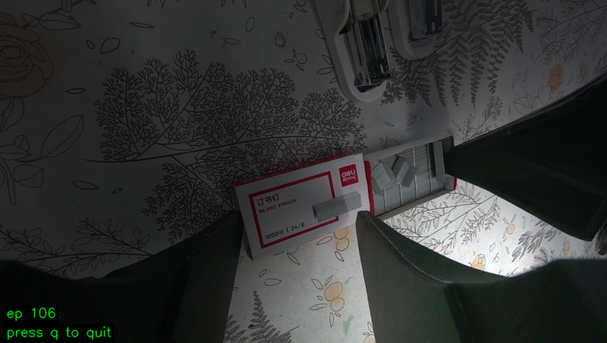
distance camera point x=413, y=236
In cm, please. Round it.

21 cm

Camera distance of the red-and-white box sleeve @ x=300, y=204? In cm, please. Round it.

15 cm

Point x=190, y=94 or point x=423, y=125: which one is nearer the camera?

point x=190, y=94

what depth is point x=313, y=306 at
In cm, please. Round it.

18 cm

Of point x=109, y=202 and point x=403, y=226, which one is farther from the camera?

point x=403, y=226

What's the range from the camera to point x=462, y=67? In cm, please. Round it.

21 cm

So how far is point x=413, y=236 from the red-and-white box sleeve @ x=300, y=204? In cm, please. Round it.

10 cm

